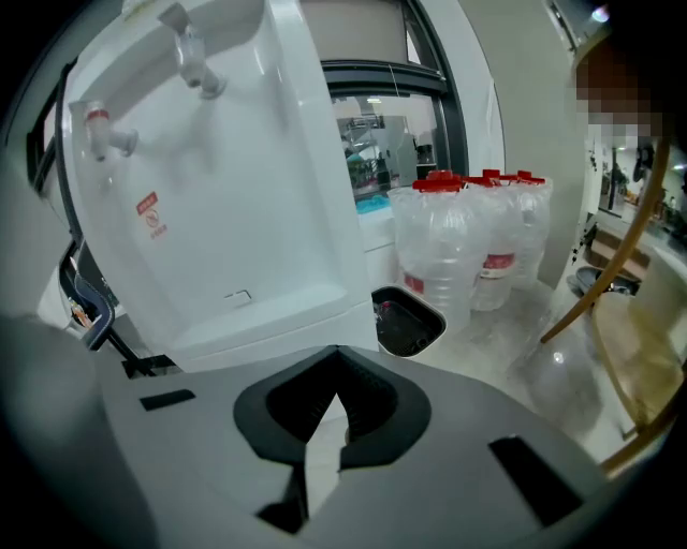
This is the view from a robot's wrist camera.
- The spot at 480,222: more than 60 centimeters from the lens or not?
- nope
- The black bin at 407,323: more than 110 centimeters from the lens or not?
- nope
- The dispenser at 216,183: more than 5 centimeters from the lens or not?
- yep
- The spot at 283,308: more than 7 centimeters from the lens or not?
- yep
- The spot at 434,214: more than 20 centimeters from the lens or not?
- yep
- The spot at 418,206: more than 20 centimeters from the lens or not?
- yep
